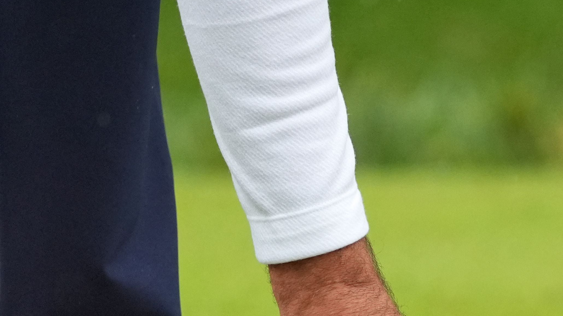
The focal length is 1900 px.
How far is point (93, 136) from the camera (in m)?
1.34
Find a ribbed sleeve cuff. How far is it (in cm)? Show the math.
Location: (310, 230)
Edges: (253, 246), (364, 214)
Size in the image = sqrt((364 - 253)^2 + (246 - 214)^2) = 116 px
Actual size: about 7.2 cm
Depth = focal length * actual size / size in the image = 1900 * 7.2 / 116 = 117.9 cm
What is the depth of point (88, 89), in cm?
132.9
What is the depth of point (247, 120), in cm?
118.0
